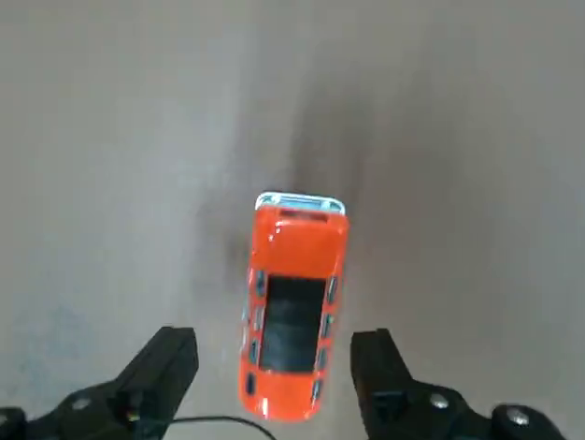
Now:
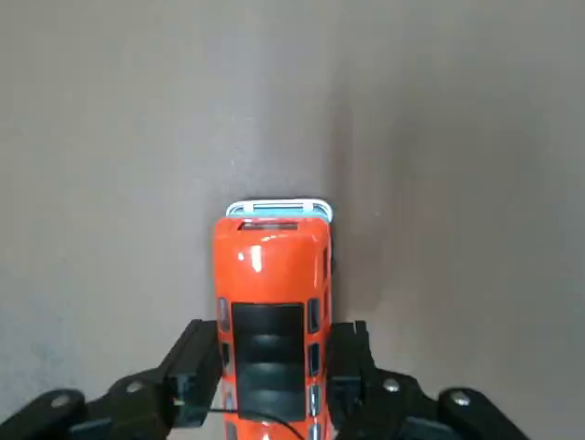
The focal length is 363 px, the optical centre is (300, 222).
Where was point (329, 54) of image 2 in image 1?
[355, 80]
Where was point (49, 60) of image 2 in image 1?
[107, 46]
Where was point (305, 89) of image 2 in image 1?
[332, 105]
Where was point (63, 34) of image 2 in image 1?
[124, 25]
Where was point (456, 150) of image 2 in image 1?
[444, 170]
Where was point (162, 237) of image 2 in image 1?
[192, 215]
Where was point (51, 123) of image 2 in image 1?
[102, 102]
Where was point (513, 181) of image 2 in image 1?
[482, 199]
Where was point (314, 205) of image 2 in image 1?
[331, 203]
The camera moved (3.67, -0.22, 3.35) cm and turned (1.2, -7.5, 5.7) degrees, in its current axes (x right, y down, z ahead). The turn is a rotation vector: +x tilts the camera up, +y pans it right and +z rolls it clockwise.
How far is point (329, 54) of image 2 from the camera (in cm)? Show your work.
Same point in image 1: (355, 80)
Lens distortion: small
Corrected for the turn = (355, 80) rotated by (-1.2, 7.5, -5.7) degrees = (390, 78)
Shift in x = 390 − 329 = 61 px
Pixels from centre = 390 − 300 = 90 px
Depth = (focal length × move right − pixels from centre × move ahead) / shift = (363 × 3.67 − 90 × 3.35) / 61 = (1332.21 − 301.5) / 61 = 1030.71 / 61 = 16.9 cm
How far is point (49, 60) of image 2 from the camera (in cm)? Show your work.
Same point in image 1: (107, 46)
Lens distortion: small
Corrected for the turn = (107, 46) rotated by (-1.2, 7.5, -5.7) degrees = (151, 82)
Shift in x = 151 − 49 = 102 px
Pixels from centre = 151 − 300 = -149 px
Depth = (focal length × move right − pixels from centre × move ahead) / shift = (363 × 3.67 − (-149) × 3.35) / 102 = (1332.21 − (-499.15)) / 102 = 1831.36 / 102 = 18.0 cm
